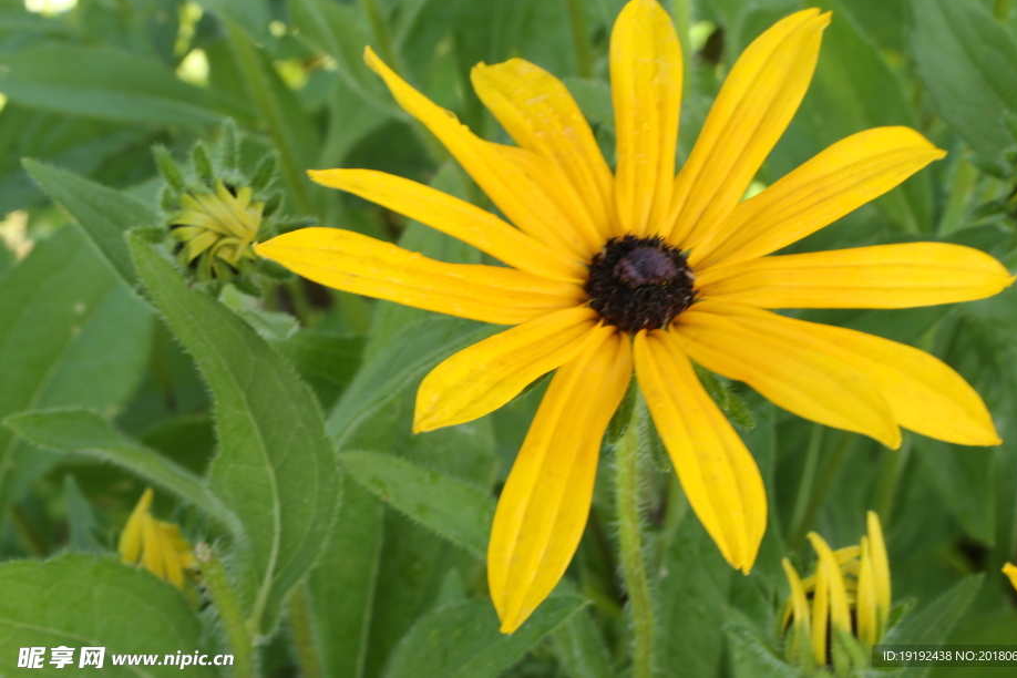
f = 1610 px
> Longest visible extent of the yellow petal seen at 418,278? Round it.
It's about 4 cm long.
> Does a 3 cm opening suffice to grasp the dark disc florets across its width? Yes or no?
Yes
